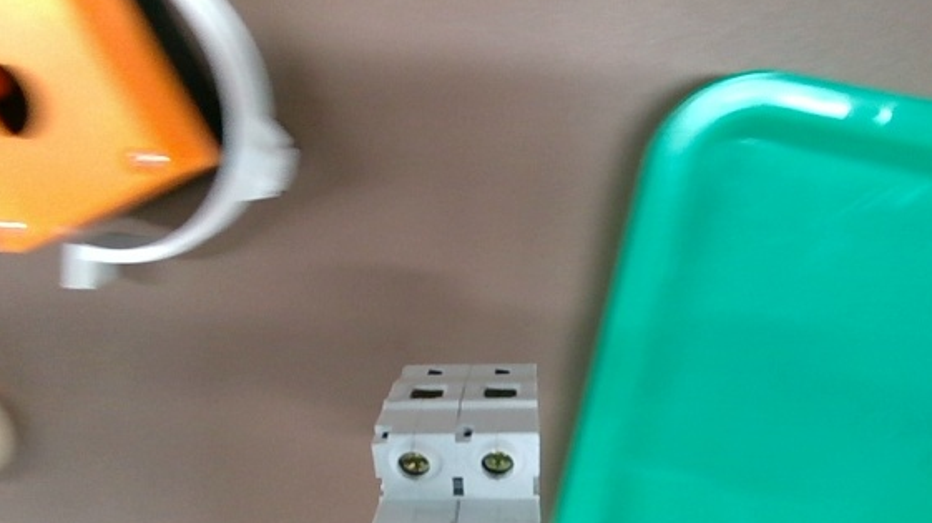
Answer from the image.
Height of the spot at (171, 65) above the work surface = 0.7in
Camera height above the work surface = 10.4in
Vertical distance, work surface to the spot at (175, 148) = 2.1in
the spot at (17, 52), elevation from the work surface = 2.5in
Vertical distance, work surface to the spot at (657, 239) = 0.9in
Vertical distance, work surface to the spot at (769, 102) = 0.8in
